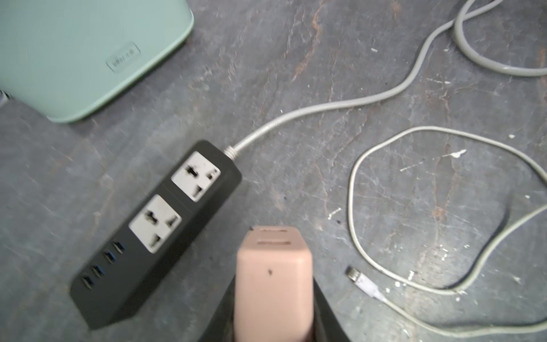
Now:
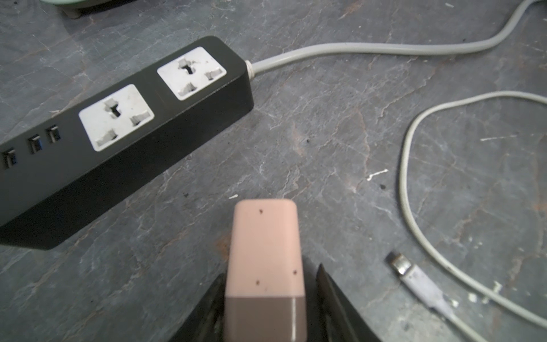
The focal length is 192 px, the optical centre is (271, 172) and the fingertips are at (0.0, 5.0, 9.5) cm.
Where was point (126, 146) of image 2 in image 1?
[169, 245]
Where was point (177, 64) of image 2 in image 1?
[184, 171]
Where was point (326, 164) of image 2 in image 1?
[299, 213]
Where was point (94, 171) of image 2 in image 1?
[154, 266]
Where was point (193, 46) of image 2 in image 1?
[191, 152]
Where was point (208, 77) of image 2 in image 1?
[208, 177]
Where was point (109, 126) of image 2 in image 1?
[152, 231]
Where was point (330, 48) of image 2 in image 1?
[289, 117]
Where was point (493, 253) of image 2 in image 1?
[409, 252]
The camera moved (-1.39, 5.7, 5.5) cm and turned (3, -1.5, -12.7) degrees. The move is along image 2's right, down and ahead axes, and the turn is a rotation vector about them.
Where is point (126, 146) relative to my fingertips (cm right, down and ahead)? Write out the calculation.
Match in image 1: (169, 245)
Lens distortion: small, but non-square pixels can throw off triangulation
Estimated depth ≈ 10.1 cm
Right of the camera = (x − centre x) × depth ÷ focal length = (126 − 271) × 10.1 ÷ 192 = -7.6 cm
Down from the camera = (y − centre y) × depth ÷ focal length = (146 − 172) × 10.1 ÷ 192 = -1.4 cm
From the fingertips = (right, down, depth) − fingertips = (-7.6, -1.4, 10.1) − (0.0, 5.0, 9.5) = (-7.6, -6.4, 0.6) cm
Between the fingers? no
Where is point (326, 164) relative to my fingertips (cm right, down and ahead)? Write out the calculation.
Match in image 1: (299, 213)
Lens distortion: small
Corrected for the turn = (299, 213) rotated by (-3, 1.5, 12.7) degrees = (294, 230)
Shift in y = 230 − 164 = 66 px
Pixels from centre = 230 − 172 = 58 px
Depth = (focal length × move down − pixels from centre × move ahead) ÷ shift = (192 × 5.7 − 58 × 5.5) ÷ 66 = (1094.4 − 319) ÷ 66 = 775.4 ÷ 66 = 11.7 cm
Right of the camera = (x − centre x) × depth ÷ focal length = (326 − 271) × 11.7 ÷ 192 = 3.4 cm
Down from the camera = (y − centre y) × depth ÷ focal length = (164 − 172) × 11.7 ÷ 192 = -0.5 cm
From the fingertips = (right, down, depth) − fingertips = (3.4, -0.5, 11.7) − (0.0, 5.0, 9.5) = (3.4, -5.5, 2.2) cm
Between the fingers? no
